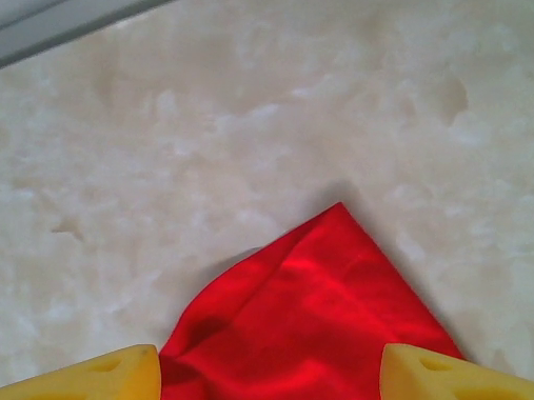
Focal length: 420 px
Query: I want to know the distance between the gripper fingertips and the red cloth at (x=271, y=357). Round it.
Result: ~11 cm.
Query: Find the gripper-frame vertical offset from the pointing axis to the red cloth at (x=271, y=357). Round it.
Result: Down by 8 cm.
